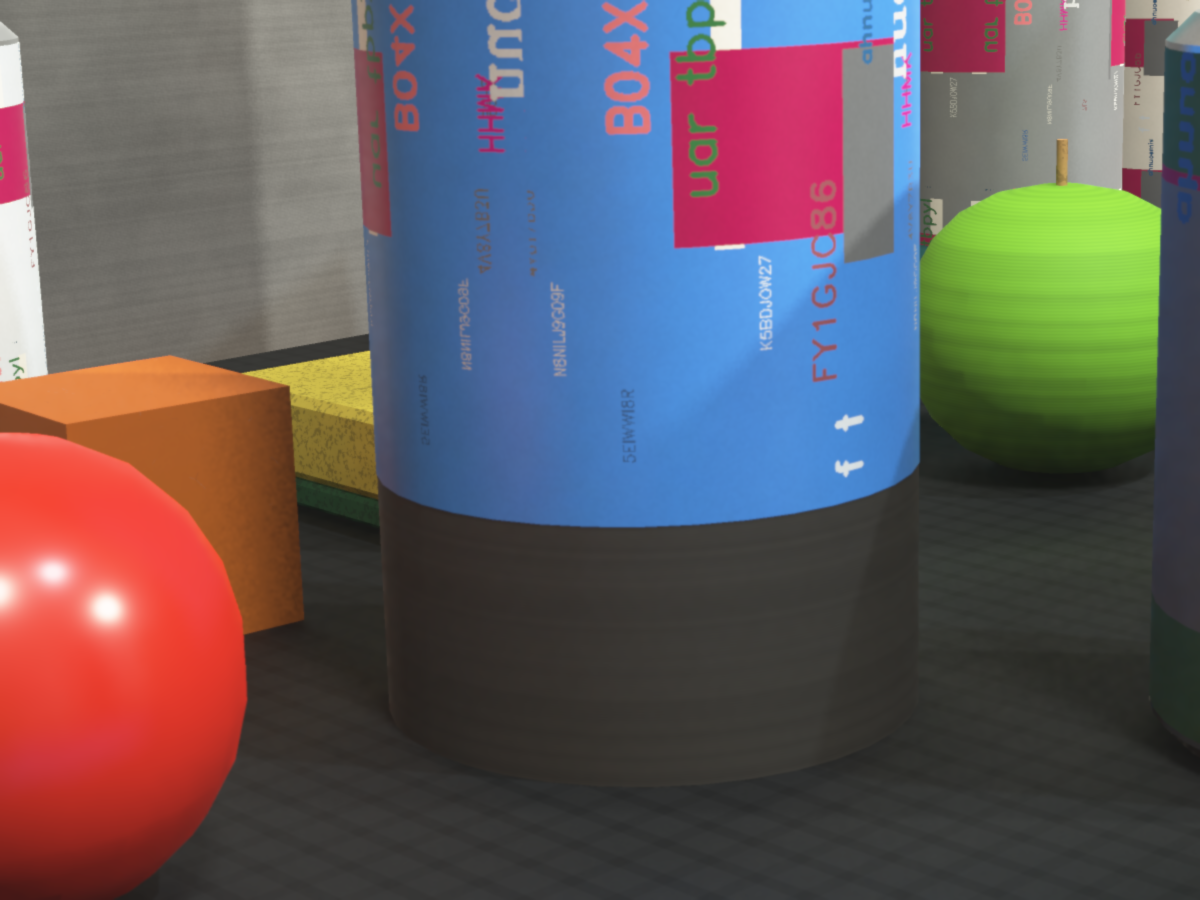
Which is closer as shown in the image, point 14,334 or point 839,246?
point 839,246

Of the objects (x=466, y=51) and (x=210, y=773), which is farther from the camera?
(x=466, y=51)

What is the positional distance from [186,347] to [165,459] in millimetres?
415

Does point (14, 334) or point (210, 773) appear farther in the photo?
point (14, 334)

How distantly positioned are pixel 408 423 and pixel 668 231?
5.4cm

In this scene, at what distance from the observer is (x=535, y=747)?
34.5cm

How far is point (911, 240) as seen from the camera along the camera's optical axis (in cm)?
35.1

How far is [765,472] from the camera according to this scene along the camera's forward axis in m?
0.334

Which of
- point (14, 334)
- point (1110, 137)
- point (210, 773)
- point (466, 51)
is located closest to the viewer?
point (210, 773)

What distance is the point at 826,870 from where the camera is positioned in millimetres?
310

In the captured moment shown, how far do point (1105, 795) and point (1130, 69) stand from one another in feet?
1.643

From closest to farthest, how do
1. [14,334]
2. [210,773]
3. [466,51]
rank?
[210,773]
[466,51]
[14,334]

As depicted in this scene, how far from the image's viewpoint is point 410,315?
1.126 feet

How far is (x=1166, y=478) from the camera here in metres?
0.342

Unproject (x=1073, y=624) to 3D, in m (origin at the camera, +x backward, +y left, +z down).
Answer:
(-0.413, -0.085, 0.031)

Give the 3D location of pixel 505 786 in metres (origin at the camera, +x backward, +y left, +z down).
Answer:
(-0.344, 0.014, 0.050)

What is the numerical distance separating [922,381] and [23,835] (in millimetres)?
287

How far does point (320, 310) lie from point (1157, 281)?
42.4 centimetres

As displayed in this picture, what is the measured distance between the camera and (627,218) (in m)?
0.323

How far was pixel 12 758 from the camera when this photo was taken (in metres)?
0.268

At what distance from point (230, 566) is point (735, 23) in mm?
154

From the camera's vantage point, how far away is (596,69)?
318 millimetres

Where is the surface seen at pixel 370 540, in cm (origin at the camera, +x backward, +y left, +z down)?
(-48.4, 4.8, 1.9)
